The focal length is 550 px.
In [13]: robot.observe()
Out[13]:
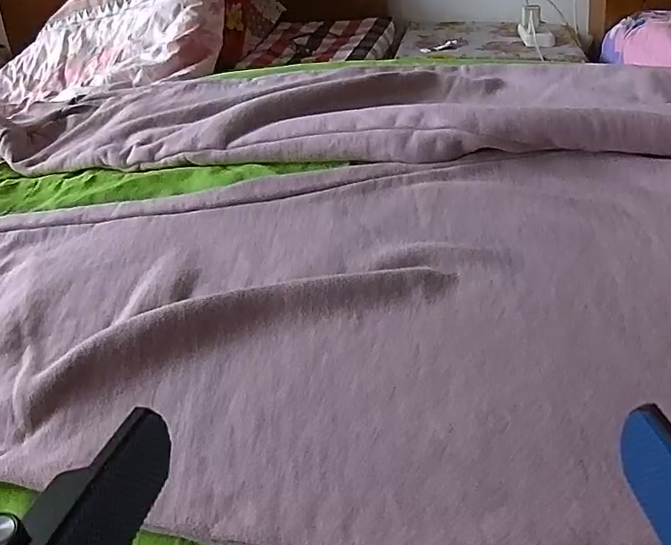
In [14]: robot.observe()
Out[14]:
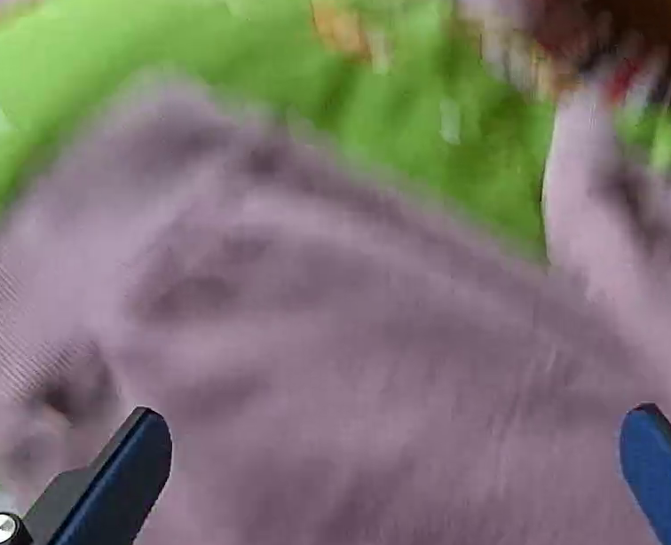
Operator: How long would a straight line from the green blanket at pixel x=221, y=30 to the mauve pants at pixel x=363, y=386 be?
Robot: That's roughly 6.9 in.
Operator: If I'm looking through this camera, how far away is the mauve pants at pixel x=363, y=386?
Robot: 5.9 in or so.
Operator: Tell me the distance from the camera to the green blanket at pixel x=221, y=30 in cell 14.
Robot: Depth: 9.1 in.
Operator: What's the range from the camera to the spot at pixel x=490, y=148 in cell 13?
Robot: 11.7 in from the camera.
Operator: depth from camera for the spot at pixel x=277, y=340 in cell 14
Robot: Roughly 6.0 in from the viewpoint.
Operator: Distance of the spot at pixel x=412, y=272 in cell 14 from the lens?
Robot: 7.0 in from the camera.
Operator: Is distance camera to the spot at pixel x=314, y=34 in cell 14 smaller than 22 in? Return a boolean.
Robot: true
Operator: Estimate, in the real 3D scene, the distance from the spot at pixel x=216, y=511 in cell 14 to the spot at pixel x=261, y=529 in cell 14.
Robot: I'd say 0.5 in.
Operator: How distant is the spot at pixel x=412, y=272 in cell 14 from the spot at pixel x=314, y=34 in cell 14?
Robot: I'd say 5.6 in.
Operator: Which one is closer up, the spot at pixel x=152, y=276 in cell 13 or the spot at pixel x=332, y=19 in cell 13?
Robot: Pretty sure it's the spot at pixel x=152, y=276 in cell 13.
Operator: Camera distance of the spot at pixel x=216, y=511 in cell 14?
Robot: Depth: 4.9 in.
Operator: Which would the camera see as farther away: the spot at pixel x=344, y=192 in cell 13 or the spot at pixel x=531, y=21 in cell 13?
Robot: The farther one is the spot at pixel x=531, y=21 in cell 13.
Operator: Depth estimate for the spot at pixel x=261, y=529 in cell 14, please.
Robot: The depth is 4.8 in.
